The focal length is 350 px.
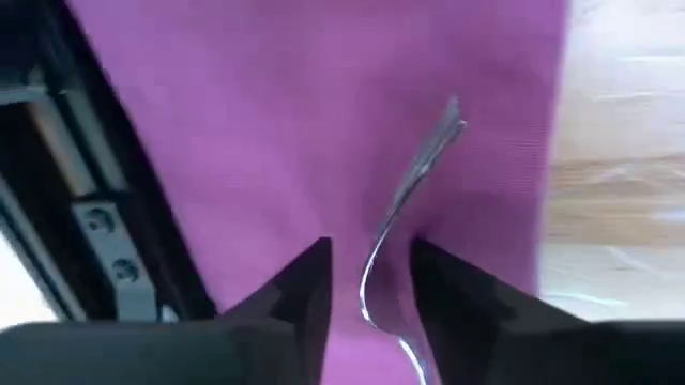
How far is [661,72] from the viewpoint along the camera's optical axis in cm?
8.4

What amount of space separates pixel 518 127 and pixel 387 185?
0.04m

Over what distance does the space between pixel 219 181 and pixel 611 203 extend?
12.0 cm

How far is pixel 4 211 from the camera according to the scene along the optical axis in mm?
141

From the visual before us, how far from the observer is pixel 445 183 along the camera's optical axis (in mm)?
101

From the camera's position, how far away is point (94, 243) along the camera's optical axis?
120 millimetres

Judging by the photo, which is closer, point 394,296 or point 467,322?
point 467,322

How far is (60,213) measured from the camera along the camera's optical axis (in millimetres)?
145

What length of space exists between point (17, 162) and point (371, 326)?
150 mm

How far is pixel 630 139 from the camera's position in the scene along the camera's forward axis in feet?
0.30

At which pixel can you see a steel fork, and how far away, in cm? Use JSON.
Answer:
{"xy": [412, 187], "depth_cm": 10.0}

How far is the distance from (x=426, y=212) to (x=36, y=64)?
11.9 cm

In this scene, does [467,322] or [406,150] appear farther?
[406,150]

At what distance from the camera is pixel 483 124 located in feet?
0.31

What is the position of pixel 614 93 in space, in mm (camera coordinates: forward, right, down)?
(88, 69, -26)

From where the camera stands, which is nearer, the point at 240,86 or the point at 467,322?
the point at 467,322

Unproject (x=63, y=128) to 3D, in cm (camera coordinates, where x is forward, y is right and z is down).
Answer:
(11.0, -9.1, -2.2)

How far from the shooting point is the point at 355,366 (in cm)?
14.3
